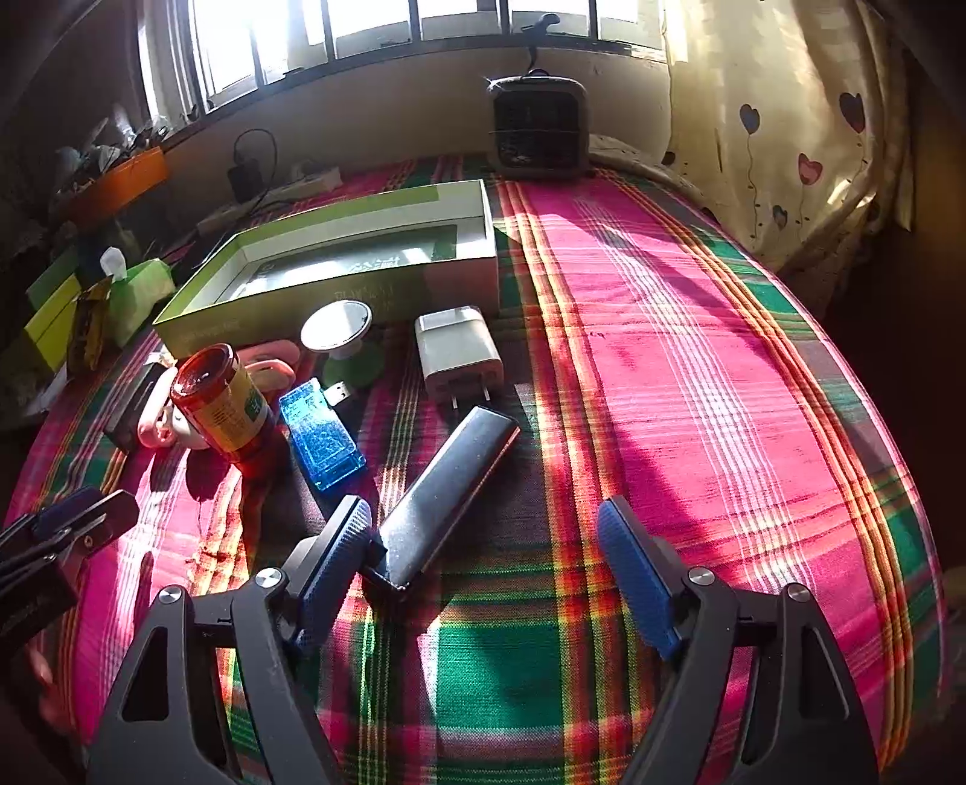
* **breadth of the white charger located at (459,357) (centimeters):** 3.2
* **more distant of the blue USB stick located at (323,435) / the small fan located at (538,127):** small fan
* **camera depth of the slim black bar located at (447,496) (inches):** 4.8
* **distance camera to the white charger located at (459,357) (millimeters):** 151
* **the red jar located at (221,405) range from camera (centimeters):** 10.7
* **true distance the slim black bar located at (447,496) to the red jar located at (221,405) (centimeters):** 8.6
